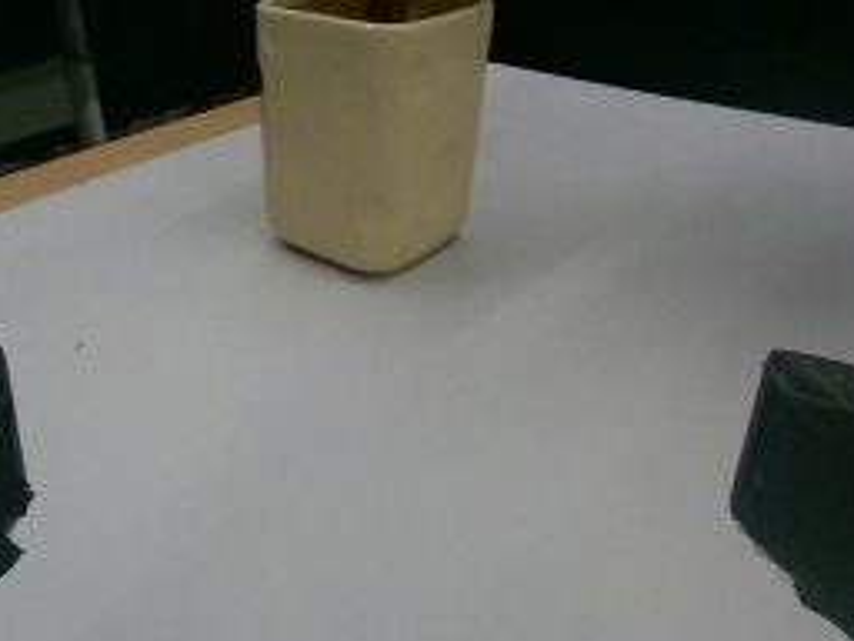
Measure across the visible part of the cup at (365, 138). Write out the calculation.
True span ≈ 9.7 cm
Endpoints: (261, 138), (475, 138)
Apparent span = 475 - 261 = 214 px
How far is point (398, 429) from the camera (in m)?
0.261
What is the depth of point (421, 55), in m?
0.281
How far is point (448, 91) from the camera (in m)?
0.303
